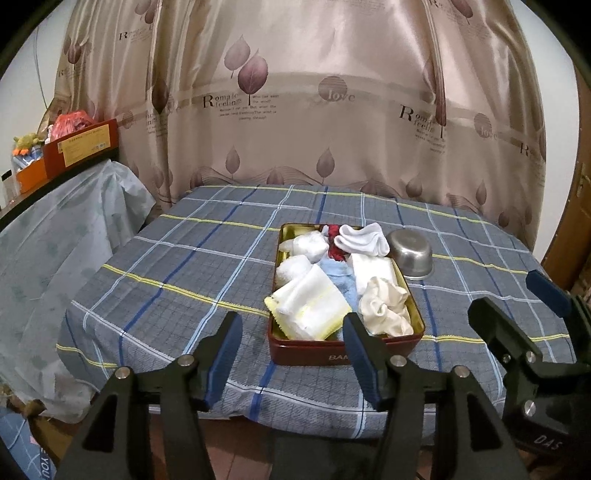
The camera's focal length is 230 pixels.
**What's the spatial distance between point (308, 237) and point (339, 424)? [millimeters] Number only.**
252

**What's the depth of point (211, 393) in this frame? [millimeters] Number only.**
65

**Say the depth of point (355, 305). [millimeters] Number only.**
259

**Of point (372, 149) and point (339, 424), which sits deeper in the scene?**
point (372, 149)

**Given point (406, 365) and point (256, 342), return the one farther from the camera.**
point (256, 342)

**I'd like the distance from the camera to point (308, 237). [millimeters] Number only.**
335

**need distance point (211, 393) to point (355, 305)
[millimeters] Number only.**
221

